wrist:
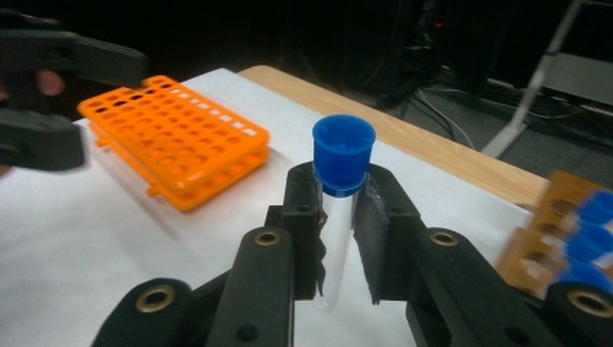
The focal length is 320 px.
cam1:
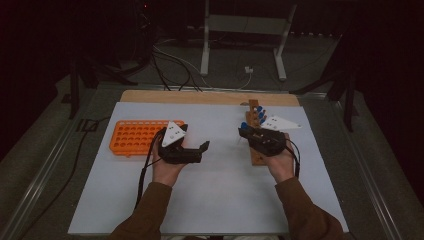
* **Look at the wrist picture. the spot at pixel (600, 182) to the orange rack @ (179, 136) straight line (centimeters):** 160.4
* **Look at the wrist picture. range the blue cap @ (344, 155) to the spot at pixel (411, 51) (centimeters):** 176.1
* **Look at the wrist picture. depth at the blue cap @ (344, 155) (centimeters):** 6.7
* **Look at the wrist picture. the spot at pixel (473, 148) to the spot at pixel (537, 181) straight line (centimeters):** 118.6
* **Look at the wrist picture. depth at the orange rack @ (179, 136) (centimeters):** 34.9
